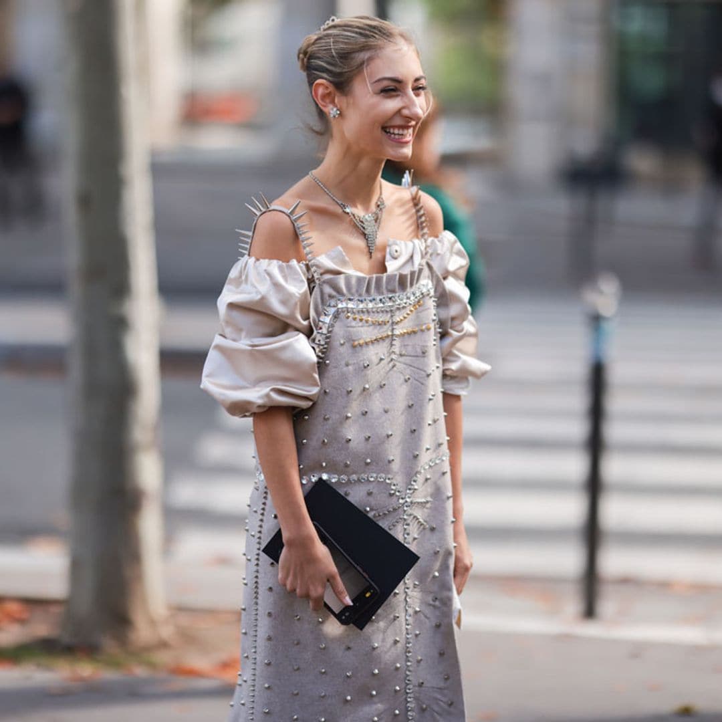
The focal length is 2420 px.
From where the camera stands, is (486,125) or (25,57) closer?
(25,57)

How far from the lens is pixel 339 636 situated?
504 centimetres

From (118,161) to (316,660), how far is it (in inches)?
140

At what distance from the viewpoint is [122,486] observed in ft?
27.6

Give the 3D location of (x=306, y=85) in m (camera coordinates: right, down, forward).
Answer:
(-0.12, -0.60, 5.30)

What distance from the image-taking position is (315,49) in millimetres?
4978

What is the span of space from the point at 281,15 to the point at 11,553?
20193mm

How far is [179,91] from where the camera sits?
5150 centimetres

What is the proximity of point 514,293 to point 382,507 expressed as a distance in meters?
19.0

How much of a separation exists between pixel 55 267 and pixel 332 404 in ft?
69.1

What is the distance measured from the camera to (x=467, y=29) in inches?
1886

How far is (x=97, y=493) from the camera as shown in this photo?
8.38 m

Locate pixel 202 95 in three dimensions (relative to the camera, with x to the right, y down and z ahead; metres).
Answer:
(-4.12, -6.88, 62.81)

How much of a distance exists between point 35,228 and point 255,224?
26.4 meters

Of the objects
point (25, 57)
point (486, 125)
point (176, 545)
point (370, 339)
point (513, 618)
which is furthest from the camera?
point (486, 125)

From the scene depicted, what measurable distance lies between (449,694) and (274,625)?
453 mm

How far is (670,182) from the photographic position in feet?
129

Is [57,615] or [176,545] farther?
[176,545]

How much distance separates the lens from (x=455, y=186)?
895cm

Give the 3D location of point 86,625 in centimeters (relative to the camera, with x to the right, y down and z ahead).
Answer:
(-96, 92, 844)

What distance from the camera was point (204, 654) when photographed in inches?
337

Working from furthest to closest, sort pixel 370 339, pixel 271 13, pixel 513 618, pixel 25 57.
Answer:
pixel 271 13 > pixel 25 57 > pixel 513 618 > pixel 370 339
